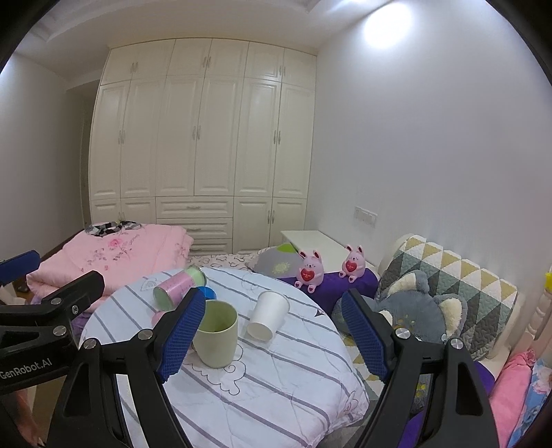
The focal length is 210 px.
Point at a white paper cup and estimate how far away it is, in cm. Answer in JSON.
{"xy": [267, 316], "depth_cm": 37.9}
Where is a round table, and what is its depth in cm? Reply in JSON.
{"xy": [276, 379], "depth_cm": 28.9}
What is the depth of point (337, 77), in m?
1.498
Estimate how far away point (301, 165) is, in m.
2.158
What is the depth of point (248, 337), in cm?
38.2
